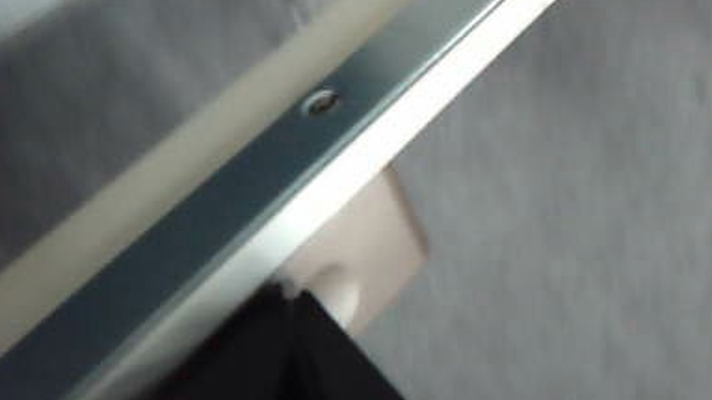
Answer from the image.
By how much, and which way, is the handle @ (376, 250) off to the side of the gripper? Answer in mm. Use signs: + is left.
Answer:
-13
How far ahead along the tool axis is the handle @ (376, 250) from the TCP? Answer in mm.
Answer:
22
